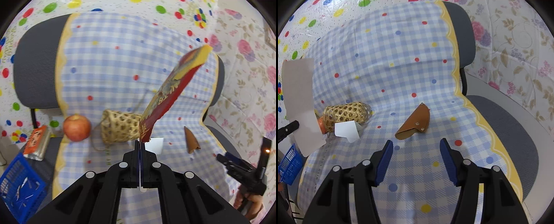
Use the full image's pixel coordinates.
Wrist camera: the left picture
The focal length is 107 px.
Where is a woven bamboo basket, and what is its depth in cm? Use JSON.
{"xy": [119, 127], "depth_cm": 23.0}
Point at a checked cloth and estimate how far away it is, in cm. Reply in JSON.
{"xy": [107, 65], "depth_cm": 21.7}
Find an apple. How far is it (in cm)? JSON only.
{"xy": [77, 128], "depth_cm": 23.2}
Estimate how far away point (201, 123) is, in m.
0.45
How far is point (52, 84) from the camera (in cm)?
19.0
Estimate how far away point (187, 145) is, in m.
0.32
